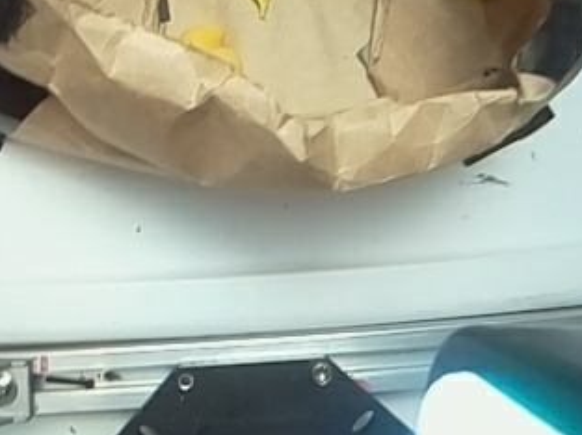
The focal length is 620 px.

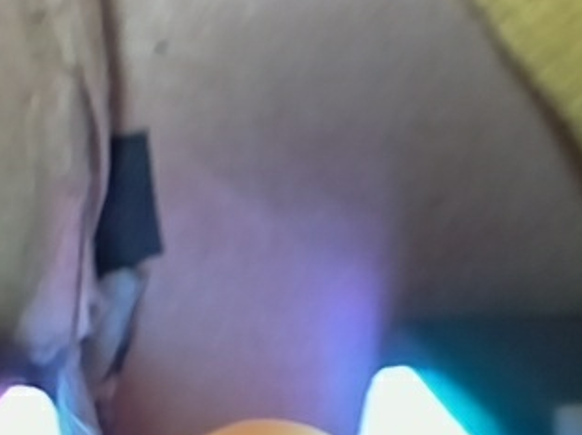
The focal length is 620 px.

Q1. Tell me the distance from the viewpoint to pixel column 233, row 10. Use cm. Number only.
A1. 6.8

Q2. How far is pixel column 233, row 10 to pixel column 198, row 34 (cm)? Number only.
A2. 0.5

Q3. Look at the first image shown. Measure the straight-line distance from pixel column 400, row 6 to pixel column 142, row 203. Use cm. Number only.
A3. 15.8

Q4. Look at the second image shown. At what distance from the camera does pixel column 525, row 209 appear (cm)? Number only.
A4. 7.4

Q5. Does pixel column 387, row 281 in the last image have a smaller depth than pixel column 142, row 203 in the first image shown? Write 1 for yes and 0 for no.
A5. 1

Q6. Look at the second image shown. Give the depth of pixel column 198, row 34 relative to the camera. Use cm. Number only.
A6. 6.9

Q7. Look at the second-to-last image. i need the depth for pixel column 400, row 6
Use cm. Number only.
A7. 30.1

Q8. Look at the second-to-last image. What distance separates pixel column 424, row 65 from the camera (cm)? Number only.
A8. 29.9

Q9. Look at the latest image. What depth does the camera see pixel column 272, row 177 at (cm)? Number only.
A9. 7.1

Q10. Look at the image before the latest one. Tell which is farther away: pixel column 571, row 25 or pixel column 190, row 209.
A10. pixel column 190, row 209

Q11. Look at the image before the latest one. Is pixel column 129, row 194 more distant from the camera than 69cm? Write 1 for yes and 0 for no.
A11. 0

